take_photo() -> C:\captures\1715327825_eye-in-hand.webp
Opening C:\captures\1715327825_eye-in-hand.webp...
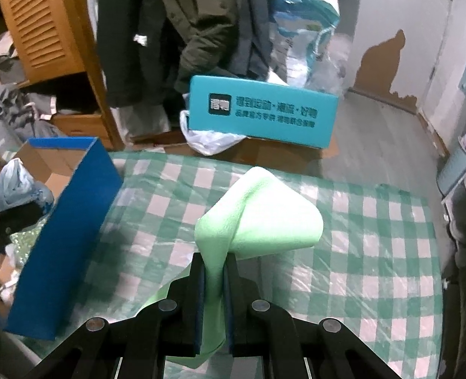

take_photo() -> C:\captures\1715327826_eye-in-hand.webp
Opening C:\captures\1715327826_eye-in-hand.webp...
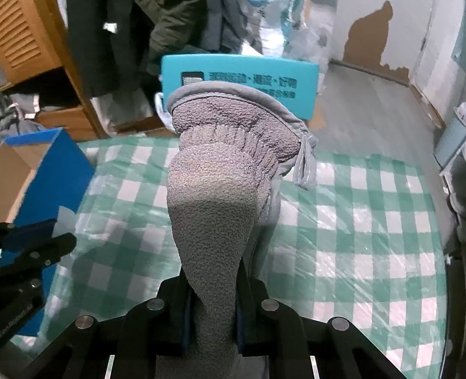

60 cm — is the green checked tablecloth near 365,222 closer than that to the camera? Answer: Yes.
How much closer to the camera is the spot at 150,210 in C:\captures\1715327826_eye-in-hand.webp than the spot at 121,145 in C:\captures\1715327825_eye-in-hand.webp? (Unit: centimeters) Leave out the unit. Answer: 60.9
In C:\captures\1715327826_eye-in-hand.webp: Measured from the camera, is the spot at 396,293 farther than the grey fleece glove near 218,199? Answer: Yes.
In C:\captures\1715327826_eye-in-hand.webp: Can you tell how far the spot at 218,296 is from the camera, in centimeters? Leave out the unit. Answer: 8.4
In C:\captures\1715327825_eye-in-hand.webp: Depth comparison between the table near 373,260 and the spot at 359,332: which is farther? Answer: table near 373,260
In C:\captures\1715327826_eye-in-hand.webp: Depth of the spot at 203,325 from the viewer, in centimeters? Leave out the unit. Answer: 7.9
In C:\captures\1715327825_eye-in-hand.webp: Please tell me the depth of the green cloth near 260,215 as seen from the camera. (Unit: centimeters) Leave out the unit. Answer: 13.2
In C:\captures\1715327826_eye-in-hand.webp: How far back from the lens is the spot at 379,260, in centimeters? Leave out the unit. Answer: 27.5
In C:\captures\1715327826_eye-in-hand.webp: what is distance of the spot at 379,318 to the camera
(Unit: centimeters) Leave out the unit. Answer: 23.0
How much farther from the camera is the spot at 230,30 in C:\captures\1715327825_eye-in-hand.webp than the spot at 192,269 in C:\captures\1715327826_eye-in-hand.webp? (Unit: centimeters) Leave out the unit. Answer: 31.6
